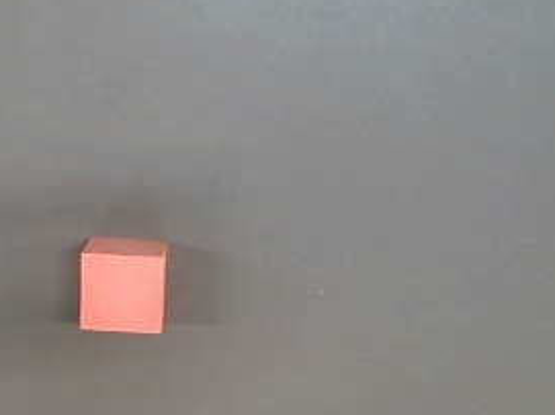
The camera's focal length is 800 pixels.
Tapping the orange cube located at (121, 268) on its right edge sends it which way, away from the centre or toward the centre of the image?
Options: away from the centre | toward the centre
away from the centre
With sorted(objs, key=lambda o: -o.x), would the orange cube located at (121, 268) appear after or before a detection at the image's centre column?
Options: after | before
after
